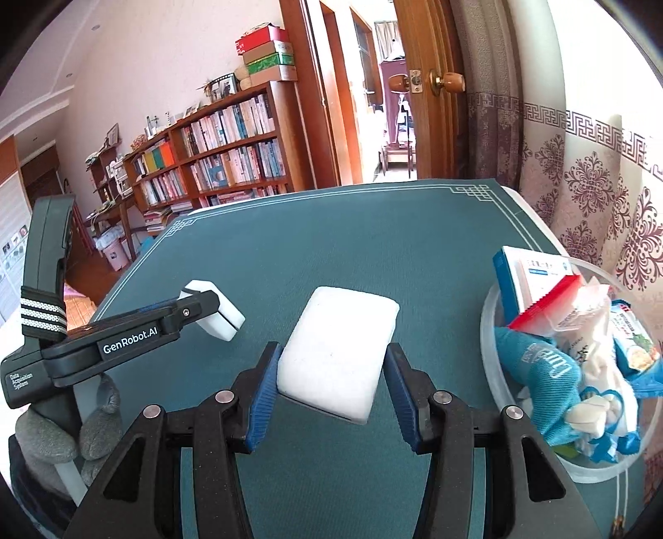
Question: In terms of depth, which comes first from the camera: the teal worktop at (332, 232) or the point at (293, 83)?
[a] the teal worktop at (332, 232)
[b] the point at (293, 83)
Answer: a

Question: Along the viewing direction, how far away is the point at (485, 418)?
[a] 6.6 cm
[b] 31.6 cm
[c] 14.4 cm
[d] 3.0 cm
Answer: a

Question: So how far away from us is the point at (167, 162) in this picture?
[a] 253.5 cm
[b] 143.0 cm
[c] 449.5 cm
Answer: b

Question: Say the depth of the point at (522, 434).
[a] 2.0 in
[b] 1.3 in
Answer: a

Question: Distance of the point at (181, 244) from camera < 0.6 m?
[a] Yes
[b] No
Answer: a

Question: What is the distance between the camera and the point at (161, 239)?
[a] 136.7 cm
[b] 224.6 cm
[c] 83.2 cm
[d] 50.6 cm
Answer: d

